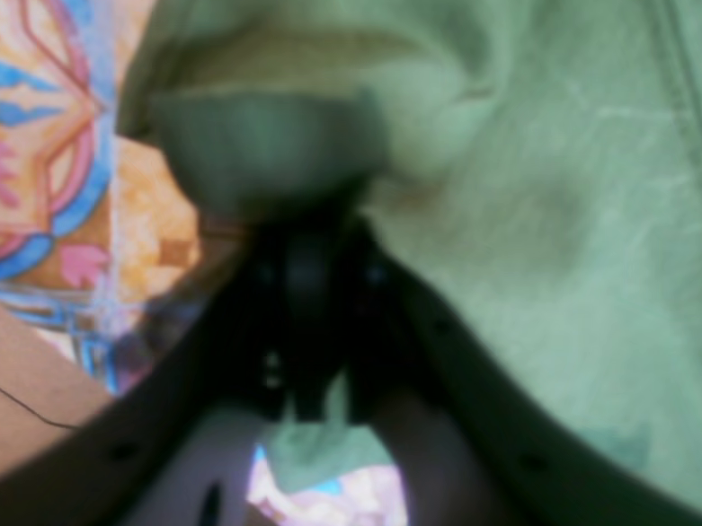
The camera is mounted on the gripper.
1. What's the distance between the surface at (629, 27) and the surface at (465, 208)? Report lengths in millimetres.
48 mm.
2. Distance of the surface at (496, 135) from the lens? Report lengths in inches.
4.0 in.
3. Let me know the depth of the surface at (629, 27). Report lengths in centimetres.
10.3 cm.
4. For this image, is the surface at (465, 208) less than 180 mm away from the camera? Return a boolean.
True
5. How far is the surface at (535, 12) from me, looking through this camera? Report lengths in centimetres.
10.0 cm.
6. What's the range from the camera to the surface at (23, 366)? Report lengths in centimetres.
91.4 cm.
